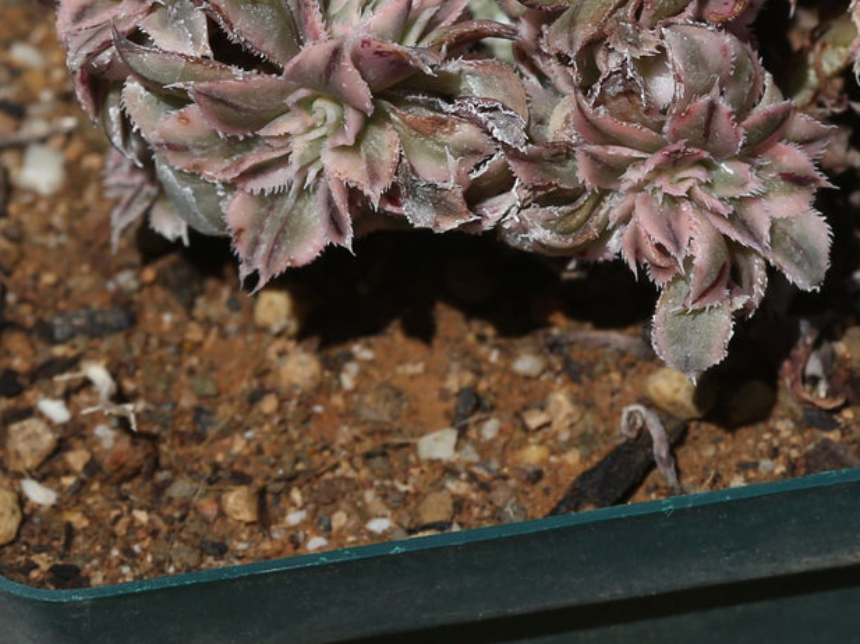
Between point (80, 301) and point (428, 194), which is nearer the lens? Of point (80, 301) and point (428, 194), the one nearer the lens is point (428, 194).
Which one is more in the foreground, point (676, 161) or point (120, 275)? The nearer to the camera, of point (676, 161) and point (120, 275), is point (676, 161).
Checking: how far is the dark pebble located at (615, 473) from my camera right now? The range from the camera to the dark pebble located at (615, 473) is 24.4 centimetres.
